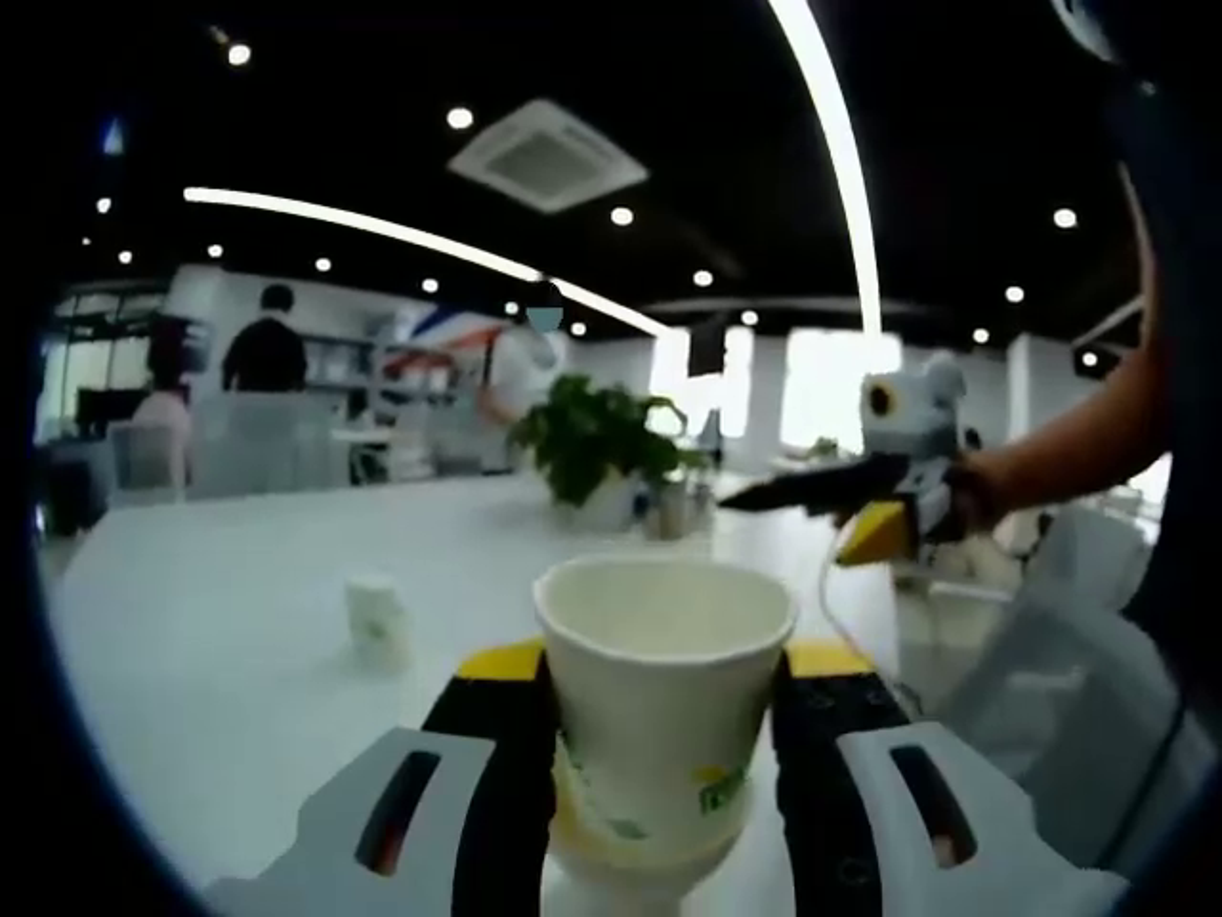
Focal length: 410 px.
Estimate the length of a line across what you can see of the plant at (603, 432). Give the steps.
True span ≈ 30.0 cm
Edge pixels: (537, 464), (670, 401)
Apparent span = √((670 − 537)² + (464 − 401)²) = 147 px
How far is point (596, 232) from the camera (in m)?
3.55
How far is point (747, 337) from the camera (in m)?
5.67
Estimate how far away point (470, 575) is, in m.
0.49
